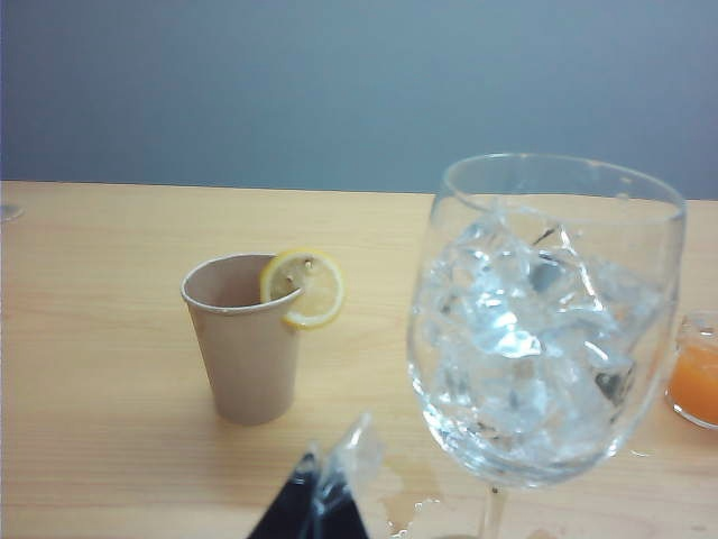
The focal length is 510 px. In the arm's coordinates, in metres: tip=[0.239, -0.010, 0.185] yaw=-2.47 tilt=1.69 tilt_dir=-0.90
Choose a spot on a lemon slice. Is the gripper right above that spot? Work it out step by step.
Lemon slice: pixel (305, 286)
Spot straight below the gripper: below the image
Offset right in the image ≈ -0.030 m
Offset up in the image ≈ 0.202 m
Image right, in the arm's axes = (cos(yaw), sin(yaw)) = (cos(-2.47), sin(-2.47)) = (-0.783, -0.622)
Image up, in the arm's axes = (-sin(yaw), cos(yaw)) = (0.622, -0.783)
Move = offset right * image right + offset up * image up = -0.030 * (-0.783, -0.622) + 0.202 * (0.622, -0.783) = (0.149, -0.140) m
New position = tip + move = (0.239, -0.010) + (0.149, -0.140) = (0.388, -0.150) m
Length of the move = sqrt(0.149^2 + (-0.140)^2) = 0.204 m
Lined up (within 0.02 m)? 0.204 >= 0.02, so no
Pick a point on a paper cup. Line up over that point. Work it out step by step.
Paper cup: pixel (248, 338)
Spot straight below the gripper: below the image
Offset right in the image ≈ -0.061 m
Offset up in the image ≈ 0.180 m
Image right, in the arm's axes = (cos(yaw), sin(yaw)) = (cos(-2.47), sin(-2.47)) = (-0.783, -0.622)
Image up, in the arm's axes = (-sin(yaw), cos(yaw)) = (0.622, -0.783)
Move = offset right * image right + offset up * image up = -0.061 * (-0.783, -0.622) + 0.180 * (0.622, -0.783) = (0.160, -0.103) m
New position = tip + move = (0.239, -0.010) + (0.160, -0.103) = (0.399, -0.113) m
Length of the move = sqrt(0.160^2 + (-0.103)^2) = 0.190 m
Lined up already (within 0.02 m)? 0.190 >= 0.02, so no
